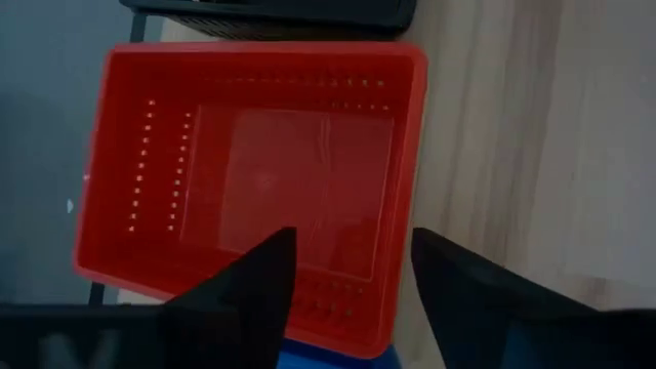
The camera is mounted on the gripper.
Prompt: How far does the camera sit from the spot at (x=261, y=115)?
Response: 228mm

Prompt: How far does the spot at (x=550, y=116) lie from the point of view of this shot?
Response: 202mm

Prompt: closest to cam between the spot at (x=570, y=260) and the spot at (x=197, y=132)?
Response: the spot at (x=570, y=260)

